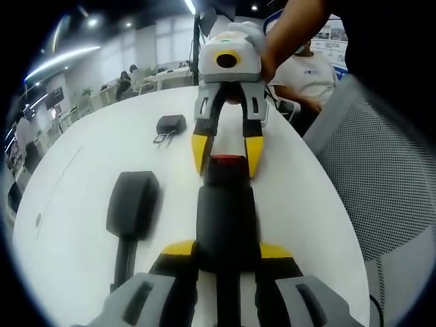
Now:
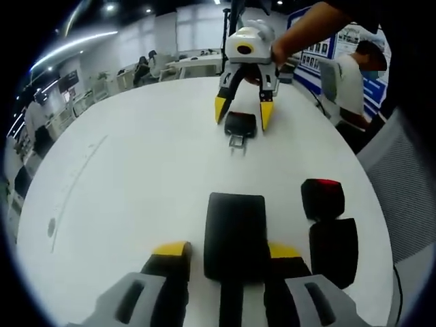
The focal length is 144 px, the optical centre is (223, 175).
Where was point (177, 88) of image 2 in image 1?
[141, 102]
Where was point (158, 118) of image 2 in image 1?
[119, 129]
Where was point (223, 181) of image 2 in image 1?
[145, 167]
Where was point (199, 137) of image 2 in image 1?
[141, 138]
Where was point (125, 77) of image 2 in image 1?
[107, 93]
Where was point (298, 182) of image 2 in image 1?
hidden
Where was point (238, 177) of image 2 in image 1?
[157, 163]
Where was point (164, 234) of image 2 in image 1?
[101, 206]
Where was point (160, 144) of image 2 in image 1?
[114, 147]
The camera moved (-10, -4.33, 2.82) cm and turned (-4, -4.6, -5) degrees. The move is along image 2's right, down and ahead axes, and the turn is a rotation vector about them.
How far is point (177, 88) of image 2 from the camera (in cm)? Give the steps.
Match in image 1: (141, 102)
Lens distortion: too large to triangulate
Depth ≈ 43.0 cm
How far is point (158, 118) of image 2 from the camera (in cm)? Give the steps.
Match in image 1: (119, 129)
Lens distortion: too large to triangulate
Depth ≈ 28.5 cm
